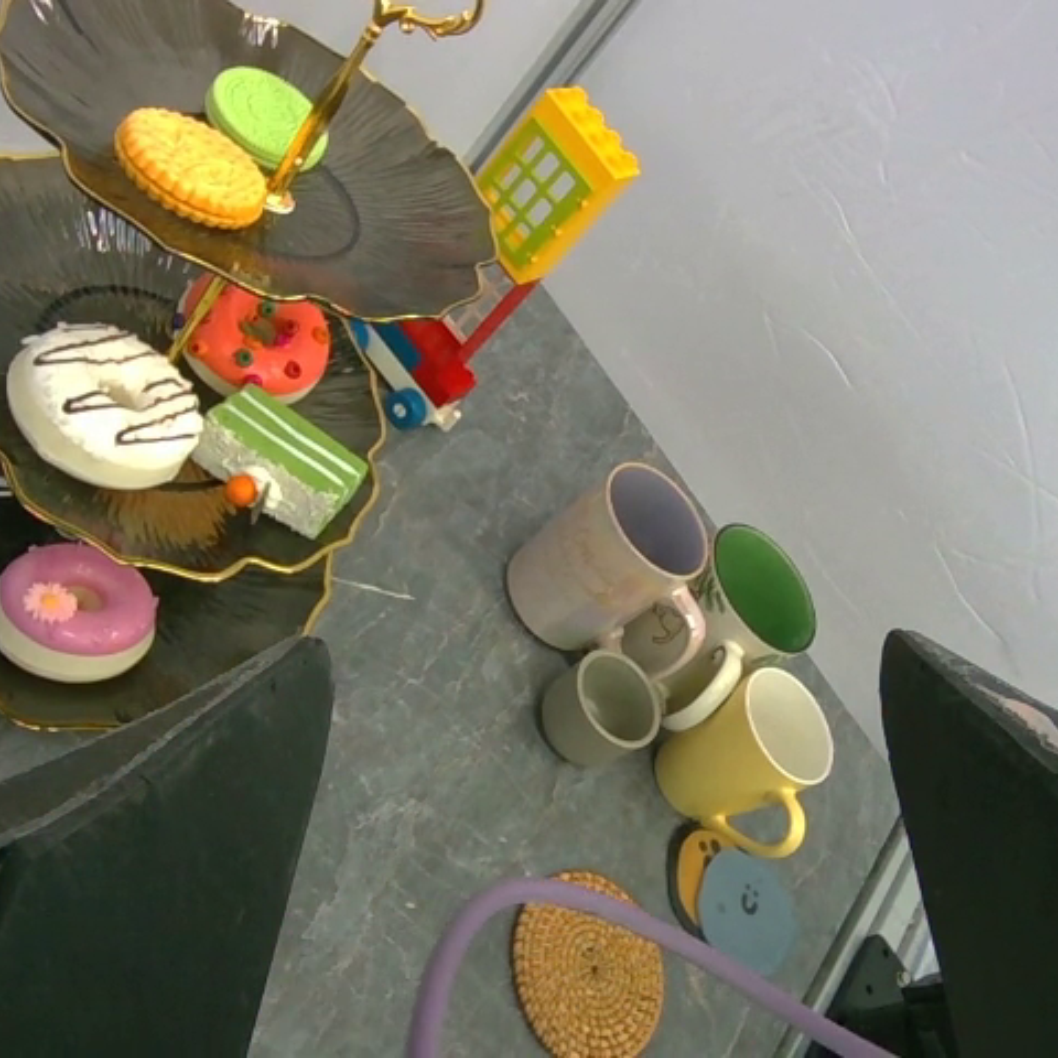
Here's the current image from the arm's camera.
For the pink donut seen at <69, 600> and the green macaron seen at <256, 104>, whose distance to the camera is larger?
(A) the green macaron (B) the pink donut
(B)
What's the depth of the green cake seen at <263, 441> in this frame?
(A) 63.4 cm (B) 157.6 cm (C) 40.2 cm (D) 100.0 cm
(C)
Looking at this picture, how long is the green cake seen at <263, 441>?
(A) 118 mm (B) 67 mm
(B)
